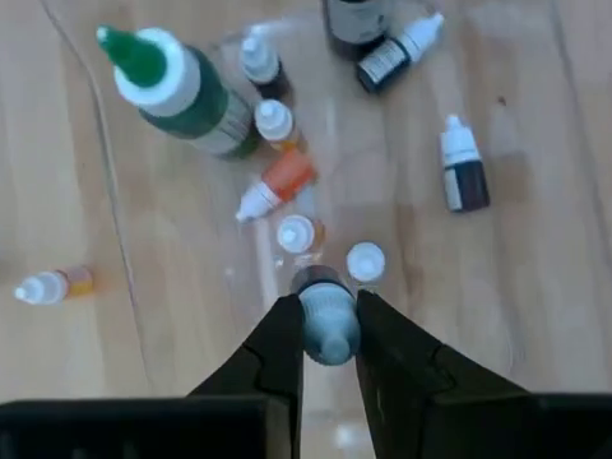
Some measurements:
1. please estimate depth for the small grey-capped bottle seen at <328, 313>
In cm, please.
9.0 centimeters.
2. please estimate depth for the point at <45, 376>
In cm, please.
25.0 centimeters.
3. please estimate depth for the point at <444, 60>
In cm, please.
21.6 centimeters.
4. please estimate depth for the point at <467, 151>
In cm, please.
19.9 centimeters.
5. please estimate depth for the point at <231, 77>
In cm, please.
23.1 centimeters.
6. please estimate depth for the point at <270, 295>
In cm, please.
23.0 centimeters.
